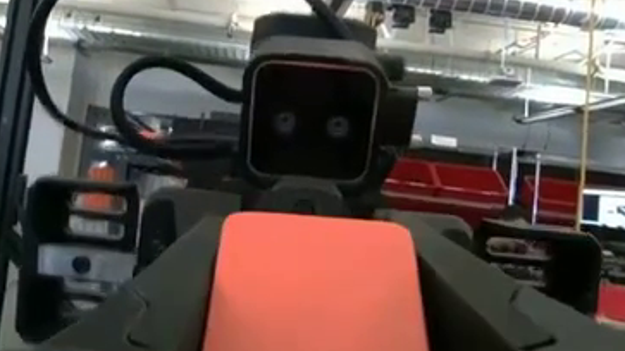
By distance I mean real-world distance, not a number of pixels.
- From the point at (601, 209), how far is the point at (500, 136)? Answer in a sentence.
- The segment joining the point at (601, 209) and the point at (500, 136) has a length of 1.07 metres.
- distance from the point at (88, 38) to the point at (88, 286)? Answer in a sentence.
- distance from the point at (88, 38) to the point at (88, 286) is roughly 4.83 metres
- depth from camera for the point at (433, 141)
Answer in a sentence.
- The depth of the point at (433, 141) is 4.66 metres.
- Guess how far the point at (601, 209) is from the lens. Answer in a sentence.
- By my estimate, the point at (601, 209) is 3.93 metres from the camera.
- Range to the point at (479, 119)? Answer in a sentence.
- The camera is separated from the point at (479, 119) by 4.77 metres.
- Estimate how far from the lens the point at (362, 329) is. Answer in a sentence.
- The point at (362, 329) has a depth from the camera of 0.08 metres.
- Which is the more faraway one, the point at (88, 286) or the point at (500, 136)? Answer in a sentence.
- Between the point at (88, 286) and the point at (500, 136), the one lying at greater depth is the point at (500, 136).
